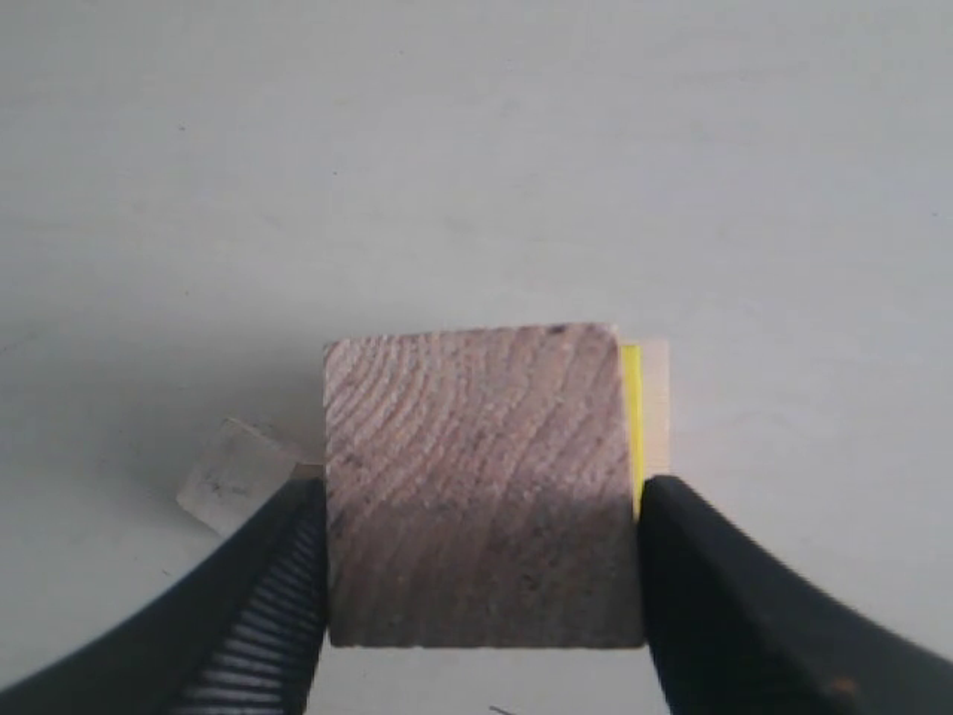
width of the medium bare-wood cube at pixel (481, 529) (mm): 46
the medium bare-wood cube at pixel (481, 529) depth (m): 0.098
